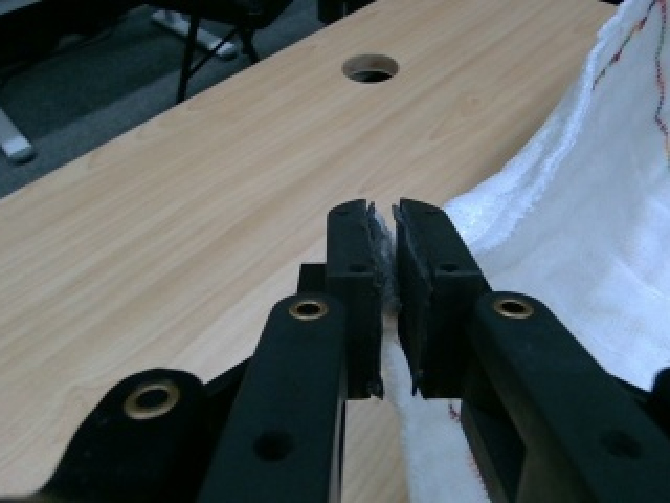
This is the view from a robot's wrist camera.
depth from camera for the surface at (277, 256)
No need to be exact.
270 millimeters

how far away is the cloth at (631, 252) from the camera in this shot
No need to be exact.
240 millimeters

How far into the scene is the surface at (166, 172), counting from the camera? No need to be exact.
323 millimeters

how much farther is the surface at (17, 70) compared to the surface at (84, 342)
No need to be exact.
1539 millimeters

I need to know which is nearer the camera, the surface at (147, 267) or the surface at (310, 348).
The surface at (310, 348)

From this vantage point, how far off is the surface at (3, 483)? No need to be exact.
199 millimeters

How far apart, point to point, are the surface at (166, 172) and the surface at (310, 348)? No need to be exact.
288 millimeters

